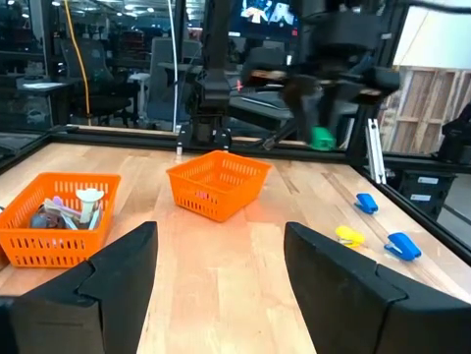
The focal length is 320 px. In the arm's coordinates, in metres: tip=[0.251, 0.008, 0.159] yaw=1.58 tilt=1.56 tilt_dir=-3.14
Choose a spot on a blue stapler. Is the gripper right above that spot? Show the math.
Blue stapler: at (401, 247)
Going straight down, the gripper lands: below the image
Error right in the image ~ 0.282 m
Error up in the image ~ 0.262 m
Image right, in the arm's axes = (cos(yaw), sin(yaw)) = (cos(1.58), sin(1.58)) = (-0.009, 1.000)
Image up, in the arm's axes = (-sin(yaw), cos(yaw)) = (-1.000, -0.009)
Move = error right * image right + error up * image up = 0.282 * (-0.009, 1.000) + 0.262 * (-1.000, -0.009) = (-0.265, 0.280) m
Target = tip + move = (0.251, 0.008) + (-0.265, 0.280) = (-0.014, 0.288) m
Length of the move = sqrt((-0.265)**2 + 0.280**2) = 0.386 m
Lined up (within 0.02 m)? 0.386 >= 0.02, so no
